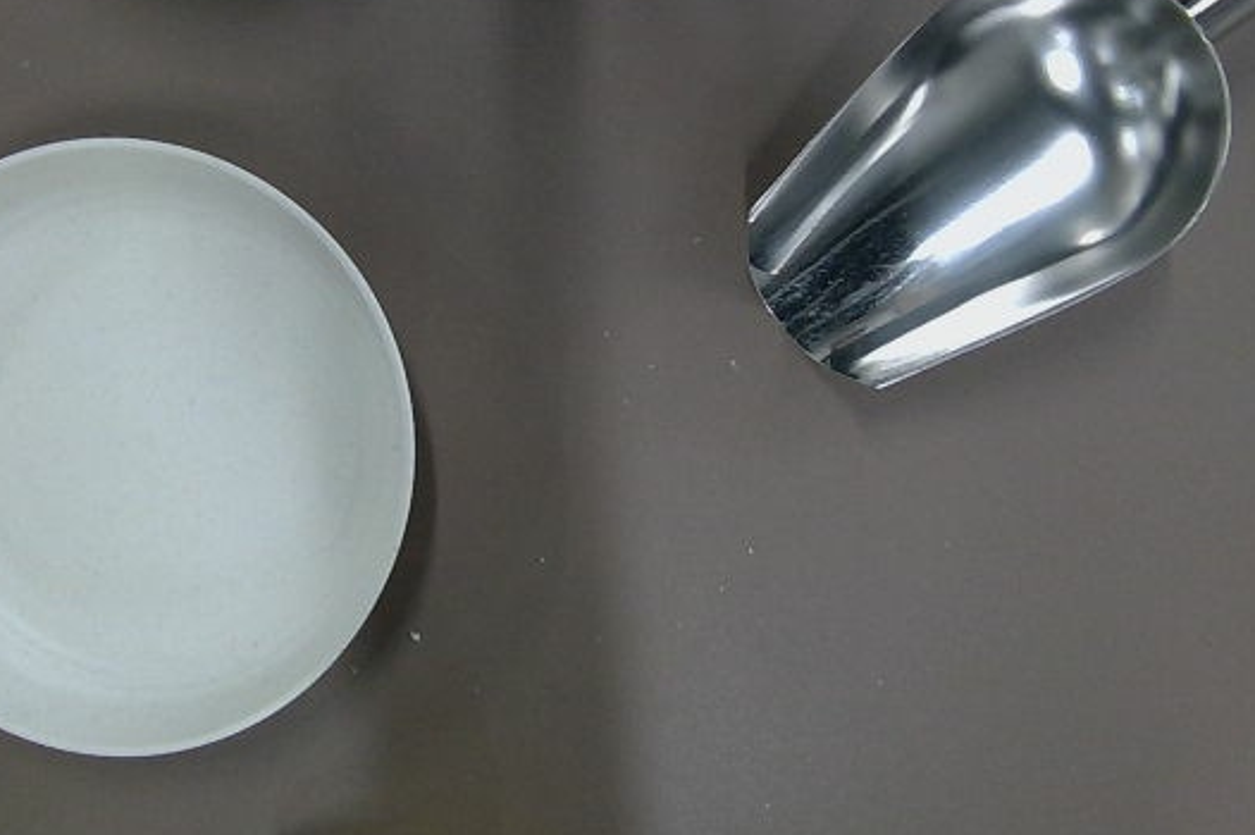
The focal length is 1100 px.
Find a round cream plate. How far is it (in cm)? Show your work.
Position in the image: (137, 444)
Edge pixels: (156, 144), (156, 755)
Size in pixels = 755 - 144 = 611 px
Real size ≈ 20.3 cm
Distance from the camera = focal length · real size / size in pixels = 1100 · 20.3 / 611 = 36.5 cm
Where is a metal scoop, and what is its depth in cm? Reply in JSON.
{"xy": [991, 177], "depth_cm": 33.9}
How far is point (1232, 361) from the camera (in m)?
0.359
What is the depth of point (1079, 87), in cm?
33.0
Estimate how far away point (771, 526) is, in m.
0.367
